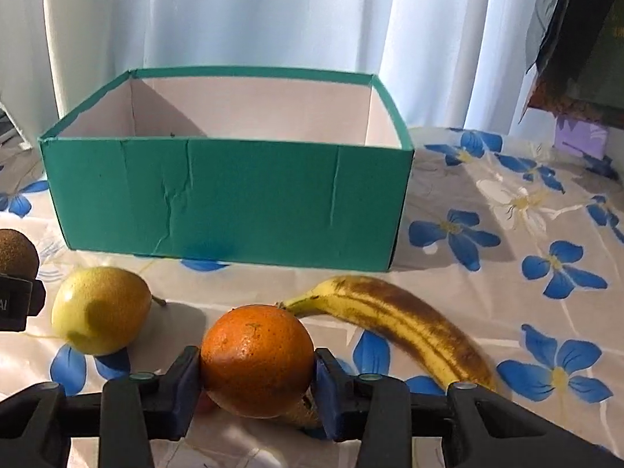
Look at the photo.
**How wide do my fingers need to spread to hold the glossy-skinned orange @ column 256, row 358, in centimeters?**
3.4 centimeters.

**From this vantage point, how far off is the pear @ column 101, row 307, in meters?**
0.250 meters.

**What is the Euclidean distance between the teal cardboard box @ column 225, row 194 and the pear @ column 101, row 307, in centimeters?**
12.1 centimeters.

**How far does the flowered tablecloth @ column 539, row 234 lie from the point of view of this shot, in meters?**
0.386 meters.

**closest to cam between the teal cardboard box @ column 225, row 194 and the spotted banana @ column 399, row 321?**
The spotted banana.

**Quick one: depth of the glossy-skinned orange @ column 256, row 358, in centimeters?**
12.1 centimeters.

